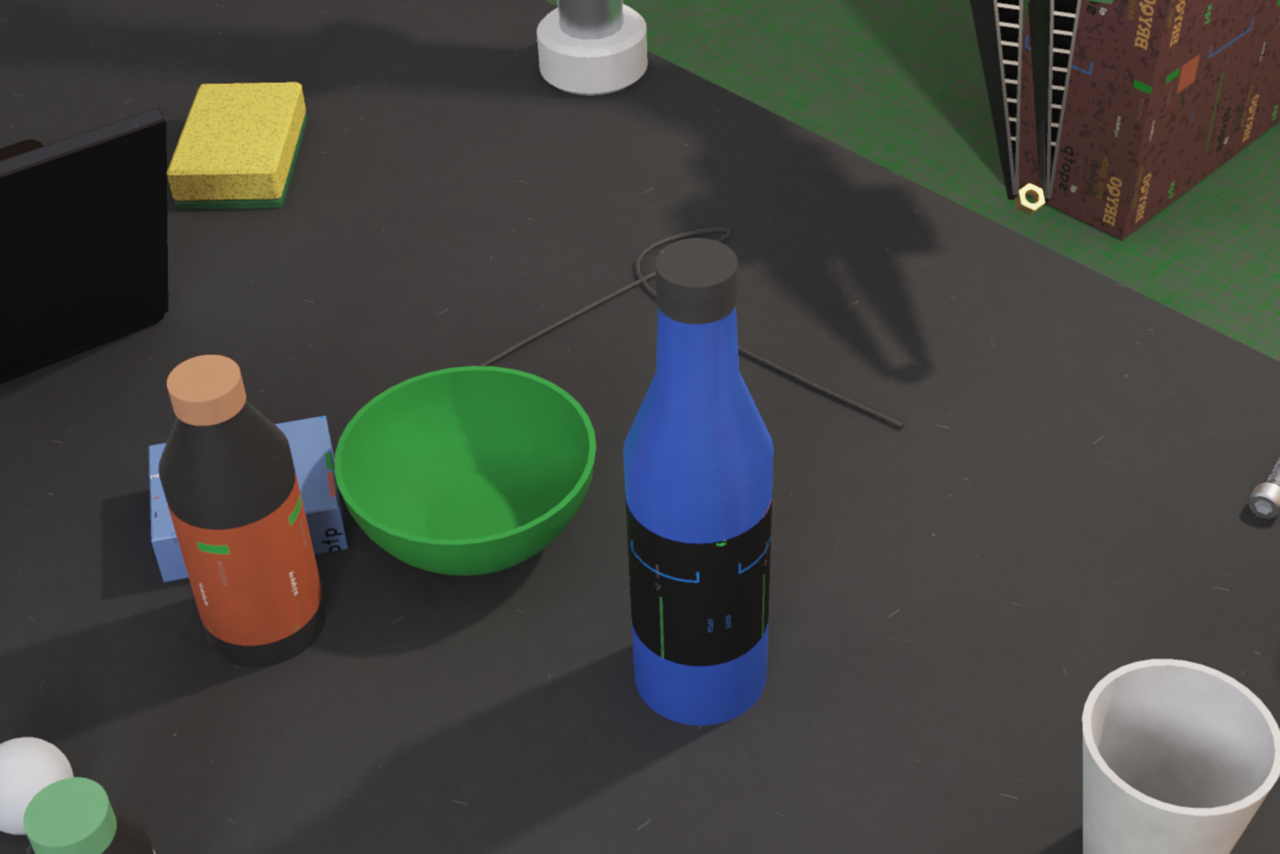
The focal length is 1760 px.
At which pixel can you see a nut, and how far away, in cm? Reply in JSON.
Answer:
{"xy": [1035, 194], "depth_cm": 89.4}

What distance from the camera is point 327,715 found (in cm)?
78.3

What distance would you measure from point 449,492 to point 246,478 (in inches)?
6.33

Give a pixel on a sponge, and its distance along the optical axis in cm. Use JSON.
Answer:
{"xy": [238, 146], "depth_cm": 107.8}

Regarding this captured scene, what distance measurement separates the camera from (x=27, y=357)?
95.0 centimetres

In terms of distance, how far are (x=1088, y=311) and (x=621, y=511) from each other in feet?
0.98

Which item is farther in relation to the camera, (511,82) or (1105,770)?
(511,82)

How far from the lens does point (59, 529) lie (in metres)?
0.88

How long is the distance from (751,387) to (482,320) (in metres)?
0.16

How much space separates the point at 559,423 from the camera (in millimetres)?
870

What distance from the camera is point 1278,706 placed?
771 millimetres

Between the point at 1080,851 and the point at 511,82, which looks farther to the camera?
the point at 511,82

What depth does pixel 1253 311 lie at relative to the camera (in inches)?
77.96

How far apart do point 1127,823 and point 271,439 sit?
14.92 inches

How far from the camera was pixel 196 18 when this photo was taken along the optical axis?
1255mm

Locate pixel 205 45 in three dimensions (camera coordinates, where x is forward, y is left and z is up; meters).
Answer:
(1.226, 0.303, 0.266)

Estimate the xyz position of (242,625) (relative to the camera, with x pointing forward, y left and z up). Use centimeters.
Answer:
(78.6, 17.8, -8.9)

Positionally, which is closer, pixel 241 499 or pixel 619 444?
pixel 241 499

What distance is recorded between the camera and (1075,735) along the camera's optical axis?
763 mm
